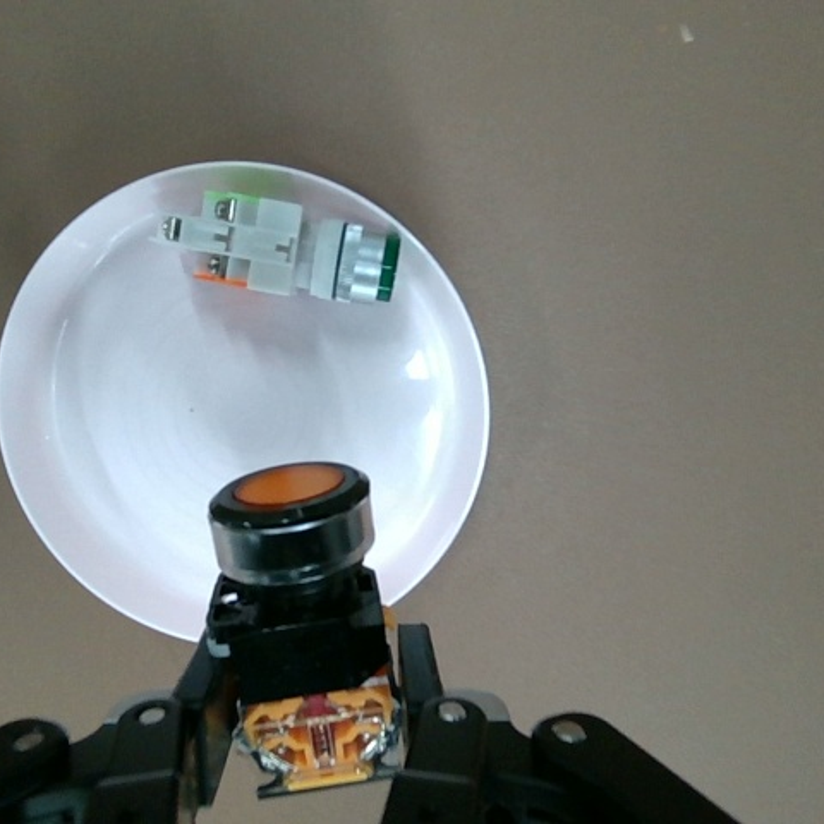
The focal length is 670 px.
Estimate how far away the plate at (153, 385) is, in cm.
25.2
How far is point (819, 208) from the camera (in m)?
0.246
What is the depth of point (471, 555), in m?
0.276
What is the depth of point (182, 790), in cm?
9.6
